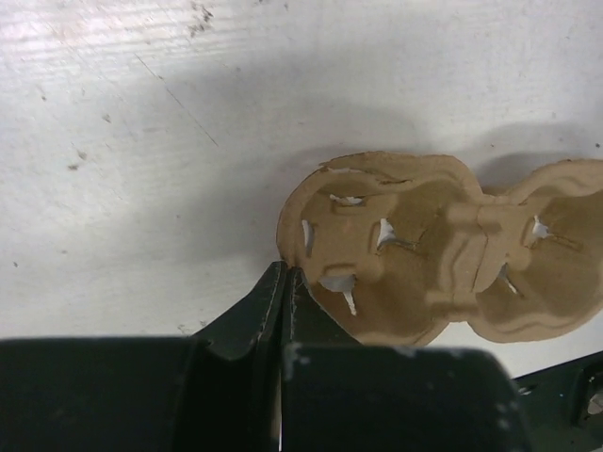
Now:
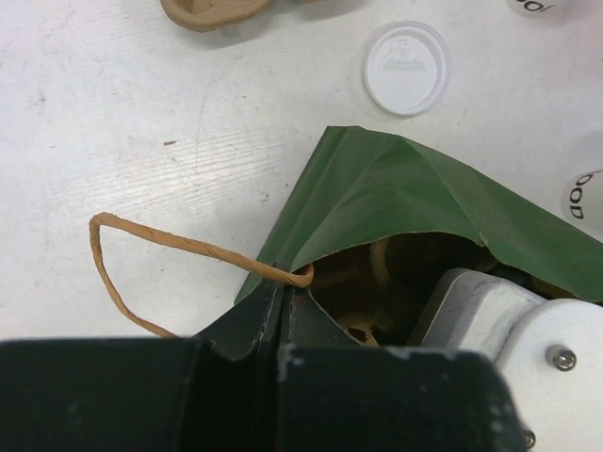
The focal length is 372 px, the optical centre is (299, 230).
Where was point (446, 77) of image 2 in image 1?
out of view
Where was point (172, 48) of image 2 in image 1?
out of view
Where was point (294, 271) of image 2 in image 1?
on the gripper
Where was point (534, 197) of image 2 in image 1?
out of view
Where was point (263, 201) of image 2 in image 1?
[194, 31]
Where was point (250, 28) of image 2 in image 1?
out of view
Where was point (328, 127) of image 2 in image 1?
out of view
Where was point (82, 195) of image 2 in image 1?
out of view
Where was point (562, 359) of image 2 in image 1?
out of view
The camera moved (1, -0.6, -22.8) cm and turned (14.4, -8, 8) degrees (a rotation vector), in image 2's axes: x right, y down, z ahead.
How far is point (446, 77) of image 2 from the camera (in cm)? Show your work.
Same point in image 1: out of view, so can't triangulate
Estimated depth ≈ 41.0 cm
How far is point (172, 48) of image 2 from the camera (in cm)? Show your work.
Same point in image 1: out of view, so can't triangulate
Estimated depth ≈ 36.9 cm
